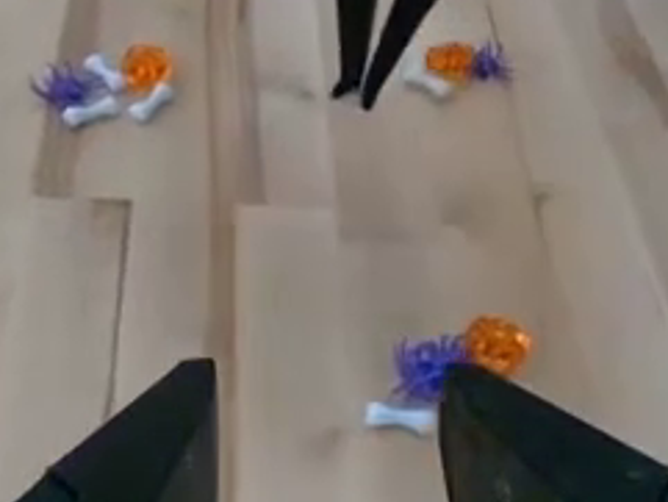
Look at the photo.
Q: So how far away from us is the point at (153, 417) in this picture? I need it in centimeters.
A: I'd say 8.7 centimeters.
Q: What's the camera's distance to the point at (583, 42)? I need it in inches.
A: Maybe 19.3 inches.
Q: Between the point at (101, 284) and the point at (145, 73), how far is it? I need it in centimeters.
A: I'd say 12.2 centimeters.
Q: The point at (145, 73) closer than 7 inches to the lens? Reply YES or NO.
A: NO
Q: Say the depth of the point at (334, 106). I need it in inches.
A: About 16.9 inches.
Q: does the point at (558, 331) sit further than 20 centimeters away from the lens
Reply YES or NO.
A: YES
